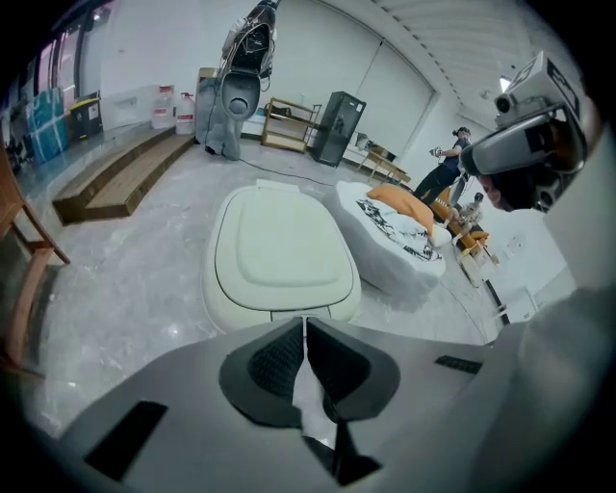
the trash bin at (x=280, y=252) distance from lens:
0.6 feet
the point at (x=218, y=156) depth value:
4.0 feet
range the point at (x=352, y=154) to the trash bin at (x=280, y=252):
10.4 feet
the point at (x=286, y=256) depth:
0.6 feet
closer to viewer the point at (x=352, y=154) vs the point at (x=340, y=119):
the point at (x=340, y=119)
